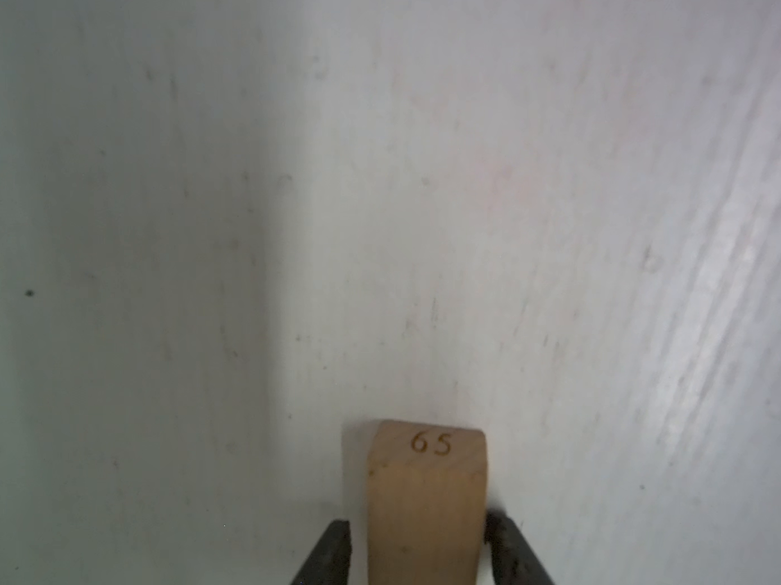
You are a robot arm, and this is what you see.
How far the fingers are from the block at x=427, y=461 in cm? 3.0 centimetres.
